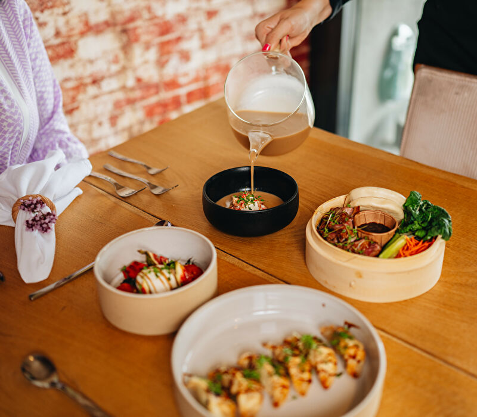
Who is nearer to the camera, the glass pitcher at column 269, row 103 or the bamboo steamer basket at column 369, row 268?

bamboo steamer basket

Next, the distance between the metal spoon at column 76, row 273 and the white ceramic bowl at column 155, row 304. Report lengths in cm. Just the number.

16.9

delta depth the metal fork at column 149, row 184 vs the black ceramic bowl at column 250, row 217, in cm? Just the number.

16.6

does the white ceramic bowl at column 155, row 304 sit further than 200 cm away from the lens

no

Looking at this photo, would you say the surface at column 272, row 217 is nearer to the camera than the surface at column 152, row 162?

yes

Checking: how far is the metal spoon at column 76, row 273 from my camera right now, in cm? Just the number.

91.0

closer one? the surface at column 346, row 310 / the surface at column 475, row 61

surface at column 346, row 310

